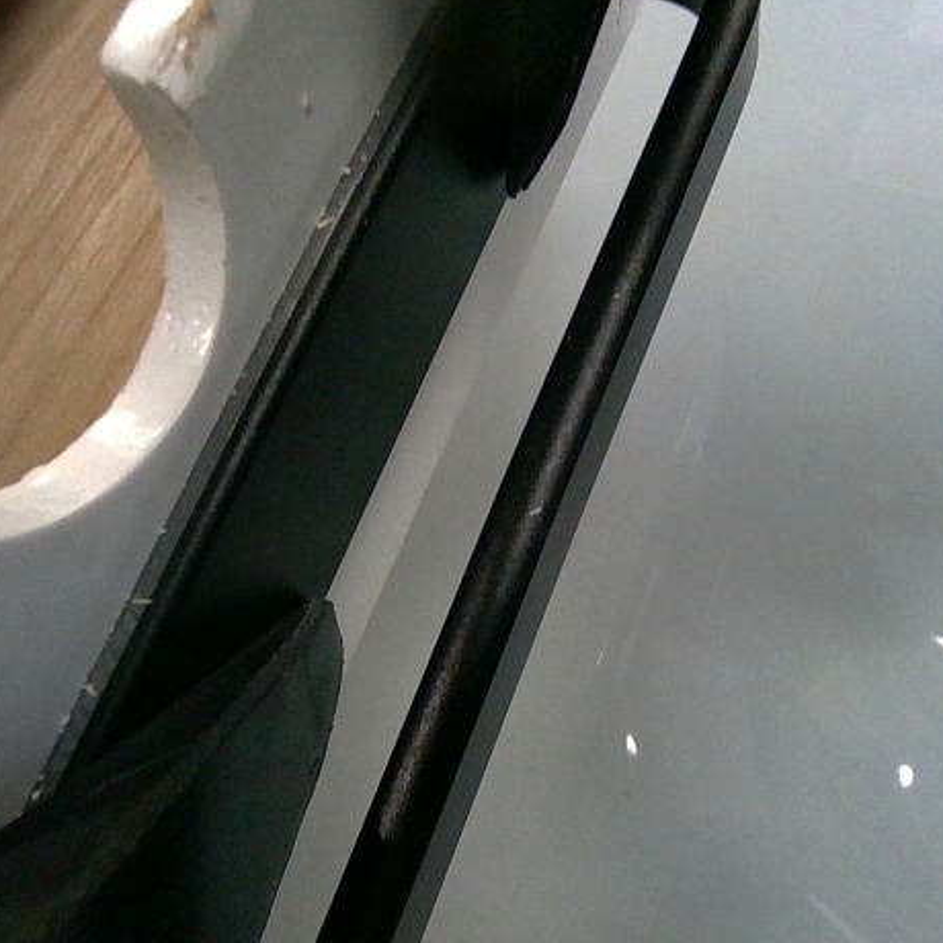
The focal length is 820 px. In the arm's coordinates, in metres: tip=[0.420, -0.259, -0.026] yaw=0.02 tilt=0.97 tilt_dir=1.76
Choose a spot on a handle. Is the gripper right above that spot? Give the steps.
Handle: pixel (402, 851)
Spot straight below the gripper: (718, 746)
Offset right in the image ≈ -0.021 m
Offset up in the image ≈ -0.025 m
Image right, in the arm's axes = (cos(yaw), sin(yaw)) = (cos(0.02), sin(0.02)) = (1.000, 0.020)
Image up, in the arm's axes = (-sin(yaw), cos(yaw)) = (-0.020, 1.000)
Move = offset right × image right + offset up × image up = -0.021 × (1.000, 0.020) + (-0.025) × (-0.020, 1.000) = (-0.021, -0.025) m
Target = tip + move = (0.420, -0.259) + (-0.021, -0.025) = (0.399, -0.284) m
Length of the move = √((-0.021)² + (-0.025)²) = 0.033 m
Lined up (within 0.02 m)? 0.033 ≥ 0.02, so no
